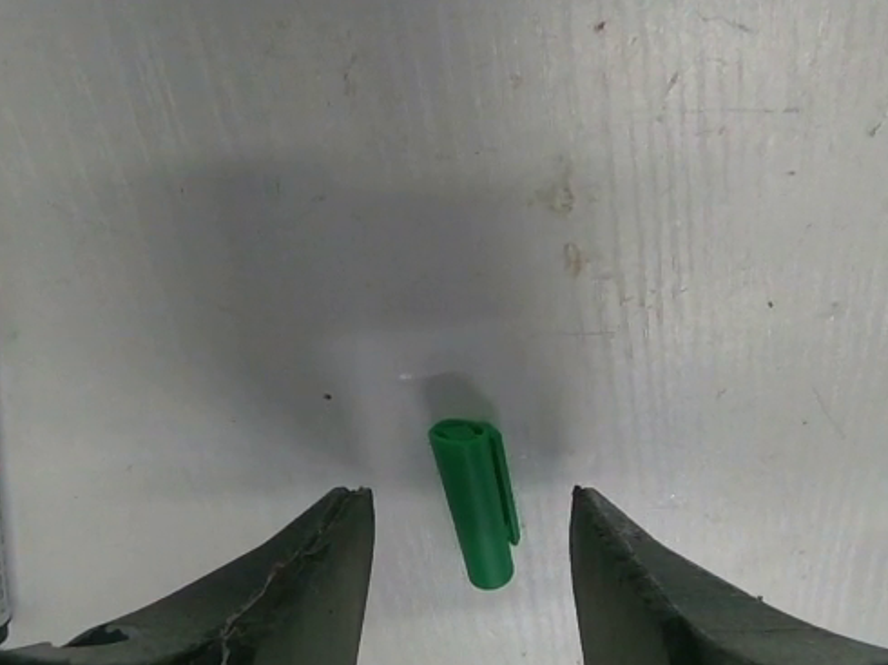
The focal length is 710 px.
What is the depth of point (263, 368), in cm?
14.6
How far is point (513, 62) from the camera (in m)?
0.121
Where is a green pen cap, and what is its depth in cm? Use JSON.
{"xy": [470, 446], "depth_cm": 14.5}
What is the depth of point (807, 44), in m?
0.120
